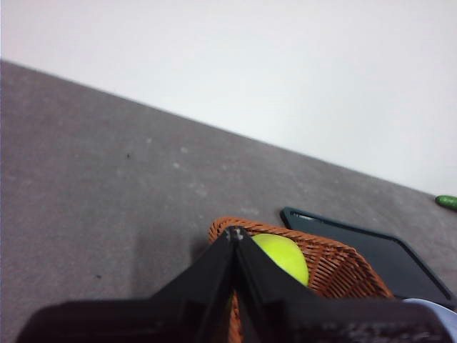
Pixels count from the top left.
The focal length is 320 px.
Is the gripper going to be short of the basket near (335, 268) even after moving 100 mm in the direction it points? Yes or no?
yes
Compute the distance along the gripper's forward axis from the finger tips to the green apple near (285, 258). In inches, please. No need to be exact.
5 in forward.
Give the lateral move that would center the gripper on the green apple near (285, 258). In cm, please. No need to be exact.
5 cm to the right or so.
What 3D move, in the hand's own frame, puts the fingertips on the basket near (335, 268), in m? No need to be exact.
Move the gripper 0.12 m to the right, 0.17 m down and 0.20 m forward.
